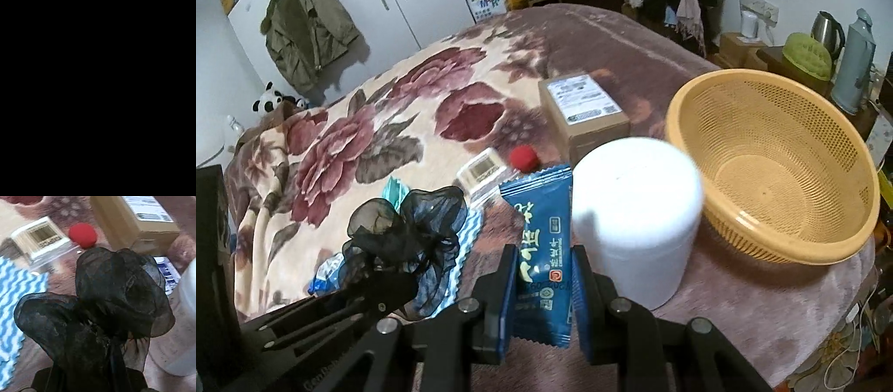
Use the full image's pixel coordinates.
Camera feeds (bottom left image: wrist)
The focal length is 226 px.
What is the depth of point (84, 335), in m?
0.093
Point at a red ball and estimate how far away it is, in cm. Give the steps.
Pixel: (82, 234)
Edges: (72, 241), (95, 230)
Apparent size = sqrt((95 - 72)^2 + (241 - 230)^2) = 25 px
True size ≈ 4.0 cm
Depth = focal length * true size / apparent size = 226 * 4.0 / 25 = 36.2 cm
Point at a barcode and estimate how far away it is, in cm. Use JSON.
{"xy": [44, 240], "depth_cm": 32.9}
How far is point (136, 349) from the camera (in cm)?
11.2
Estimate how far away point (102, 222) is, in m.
0.405
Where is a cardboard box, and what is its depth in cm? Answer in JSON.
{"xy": [130, 212], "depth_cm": 33.2}
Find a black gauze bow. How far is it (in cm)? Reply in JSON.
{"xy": [97, 307], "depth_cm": 9.8}
